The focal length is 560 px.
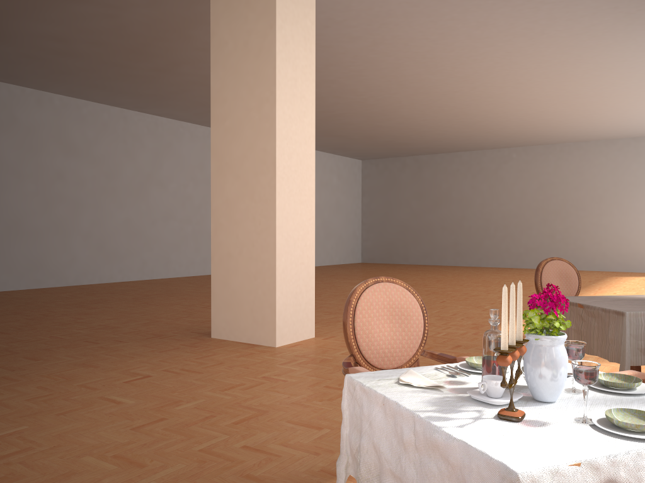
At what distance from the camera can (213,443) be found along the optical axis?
2963mm

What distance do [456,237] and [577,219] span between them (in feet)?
13.1

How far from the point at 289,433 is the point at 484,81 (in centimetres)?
910

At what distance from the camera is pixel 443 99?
11.9 meters

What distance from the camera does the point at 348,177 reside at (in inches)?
825

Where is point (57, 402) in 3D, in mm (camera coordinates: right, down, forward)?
(-1741, 1015, 3662)

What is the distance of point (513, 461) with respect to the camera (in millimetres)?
1065

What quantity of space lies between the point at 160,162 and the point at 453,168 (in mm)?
10449

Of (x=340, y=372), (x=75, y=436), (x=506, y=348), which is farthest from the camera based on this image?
(x=340, y=372)

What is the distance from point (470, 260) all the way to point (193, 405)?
55.4ft

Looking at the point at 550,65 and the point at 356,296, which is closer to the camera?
the point at 356,296

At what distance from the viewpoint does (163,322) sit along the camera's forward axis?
701 centimetres

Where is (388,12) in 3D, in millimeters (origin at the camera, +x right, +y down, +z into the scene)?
(855, -3071, 7257)

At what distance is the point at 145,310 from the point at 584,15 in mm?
7244

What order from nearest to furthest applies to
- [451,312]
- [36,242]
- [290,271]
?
[290,271] < [451,312] < [36,242]

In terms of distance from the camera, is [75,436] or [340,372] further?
[340,372]

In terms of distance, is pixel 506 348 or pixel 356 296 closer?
pixel 506 348

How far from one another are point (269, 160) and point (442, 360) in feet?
11.7

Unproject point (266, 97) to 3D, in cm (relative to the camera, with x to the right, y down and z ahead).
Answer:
(-55, -148, 548)

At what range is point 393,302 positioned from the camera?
7.64 ft

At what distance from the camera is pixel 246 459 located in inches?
108

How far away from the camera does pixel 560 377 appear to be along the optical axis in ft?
4.61

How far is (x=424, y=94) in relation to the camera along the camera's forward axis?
11.5 meters
